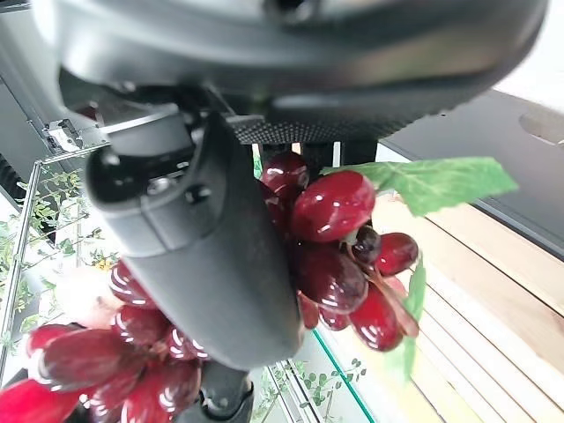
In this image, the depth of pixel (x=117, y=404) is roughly 106 millimeters.
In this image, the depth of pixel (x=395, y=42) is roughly 46 millimeters.
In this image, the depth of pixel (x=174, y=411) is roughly 110 millimeters.
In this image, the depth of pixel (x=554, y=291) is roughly 280 millimeters.
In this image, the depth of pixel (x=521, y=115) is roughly 515 millimeters.
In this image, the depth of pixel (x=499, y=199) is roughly 379 millimeters.
